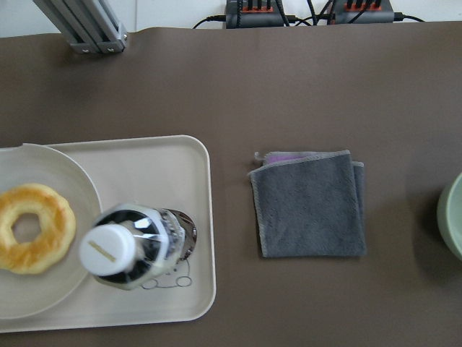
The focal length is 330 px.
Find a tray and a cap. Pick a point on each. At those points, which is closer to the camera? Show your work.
Tray: pixel (162, 171), depth ≈ 41.9 cm
Cap: pixel (108, 246), depth ≈ 22.5 cm
Depths: 22.5 < 41.9
Closer: cap
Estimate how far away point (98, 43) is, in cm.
42.4
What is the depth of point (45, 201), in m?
0.381
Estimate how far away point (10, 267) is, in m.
0.371
